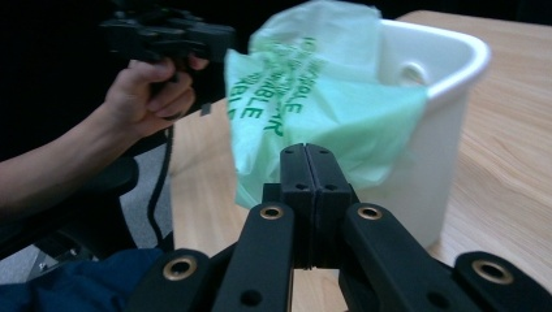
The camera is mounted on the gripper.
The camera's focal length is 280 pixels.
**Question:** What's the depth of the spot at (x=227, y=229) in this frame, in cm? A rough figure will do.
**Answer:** 31 centimeters, roughly.

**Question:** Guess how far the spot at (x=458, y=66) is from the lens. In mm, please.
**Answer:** The spot at (x=458, y=66) sits about 150 millimeters away.

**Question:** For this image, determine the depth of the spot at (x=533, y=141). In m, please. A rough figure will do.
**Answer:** Somewhere near 0.27 meters.

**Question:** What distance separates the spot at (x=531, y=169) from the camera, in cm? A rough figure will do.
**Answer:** 25 centimeters or so.

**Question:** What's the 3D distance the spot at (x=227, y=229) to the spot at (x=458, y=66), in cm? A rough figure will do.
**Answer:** About 25 centimeters, straight-line.

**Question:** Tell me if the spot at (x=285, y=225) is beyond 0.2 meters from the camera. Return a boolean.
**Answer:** false

